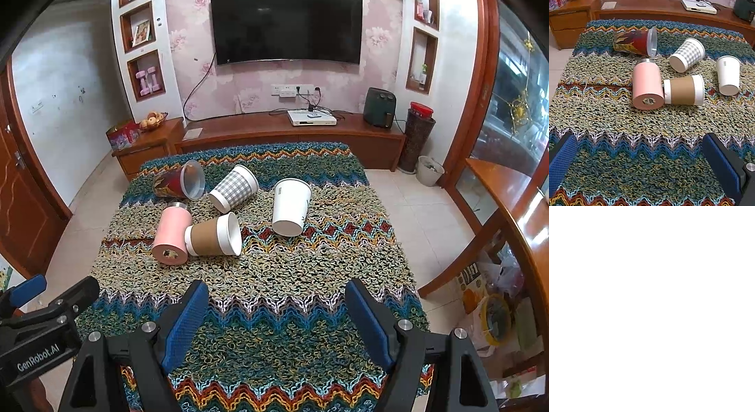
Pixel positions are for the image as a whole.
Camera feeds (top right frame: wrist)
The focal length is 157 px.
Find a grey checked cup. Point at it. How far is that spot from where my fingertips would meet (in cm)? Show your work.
Where the fingertips would meet: pixel (637, 131), depth ≈ 13.1 cm
Grey checked cup: pixel (687, 54), depth ≈ 37.0 cm
Ahead = object depth − fingertip depth = 37.0 − 13.1 = 23.9 cm
Right of the fingertips ≈ 12.3 cm
Down from the fingertips ≈ -12.3 cm
Straight-line distance = √(ahead² + right² + down²) = √(23.9² + 12.3² + (-12.3)²) = 29.6 cm
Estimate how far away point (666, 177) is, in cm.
25.9
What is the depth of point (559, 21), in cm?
119.8
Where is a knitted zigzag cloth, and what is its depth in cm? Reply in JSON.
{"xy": [637, 175], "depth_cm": 26.4}
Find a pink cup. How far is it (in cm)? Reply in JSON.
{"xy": [647, 85], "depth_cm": 30.6}
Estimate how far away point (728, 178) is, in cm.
6.6
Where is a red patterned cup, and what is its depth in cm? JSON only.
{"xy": [635, 42], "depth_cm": 39.9}
